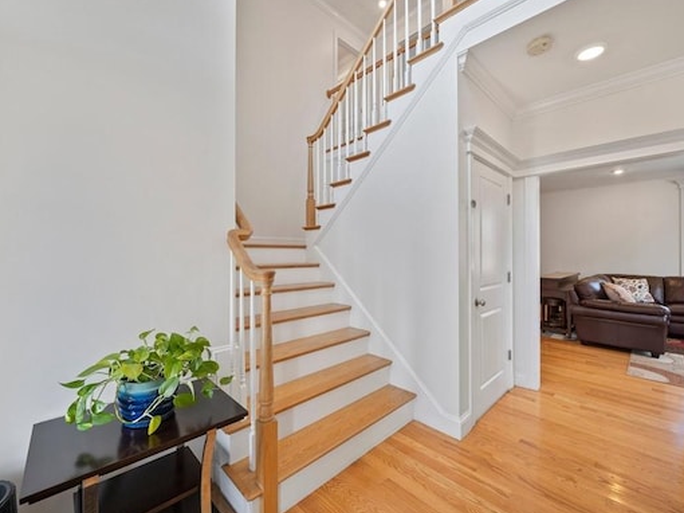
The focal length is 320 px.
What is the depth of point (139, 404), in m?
1.07
